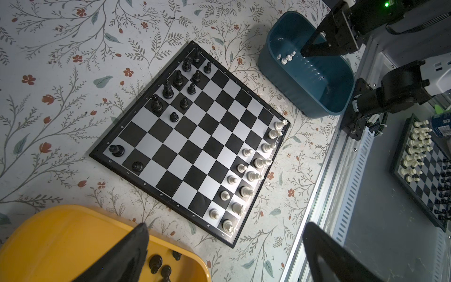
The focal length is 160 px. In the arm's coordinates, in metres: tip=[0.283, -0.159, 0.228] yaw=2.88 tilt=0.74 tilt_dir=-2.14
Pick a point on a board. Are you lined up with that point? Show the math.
Board: at (188, 152)
Going straight down, the gripper lands at: (194, 197)
Gap right in the picture ~ -0.013 m
Gap up in the picture ~ 0.077 m
Picture right, in the arm's axes = (cos(yaw), sin(yaw)) = (cos(2.88), sin(2.88)) = (-0.966, 0.259)
Picture up, in the arm's axes = (-sin(yaw), cos(yaw)) = (-0.259, -0.966)
Move = gap right * picture right + gap up * picture up = -0.013 * (-0.966, 0.259) + 0.077 * (-0.259, -0.966) = (-0.007, -0.078) m
Goal = tip + move = (0.283, -0.159) + (-0.007, -0.078) = (0.276, -0.237) m
Length of the move = sqrt((-0.007)**2 + (-0.078)**2) = 0.078 m
Lined up (within 0.02 m)? 0.078 >= 0.02, so no
